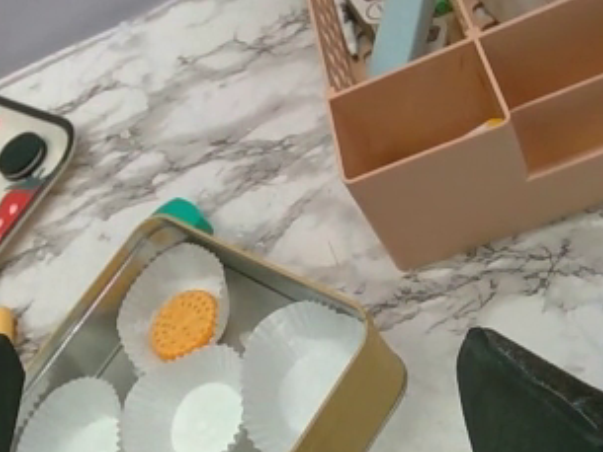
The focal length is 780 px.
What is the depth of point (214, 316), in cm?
46.1
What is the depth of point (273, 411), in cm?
41.7
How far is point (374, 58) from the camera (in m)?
0.48
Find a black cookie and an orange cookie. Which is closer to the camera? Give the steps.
Black cookie: at (24, 150), depth: about 66.3 cm
Orange cookie: at (182, 328), depth: about 46.7 cm
Compare the depths: 46.7 < 66.3
Answer: orange cookie
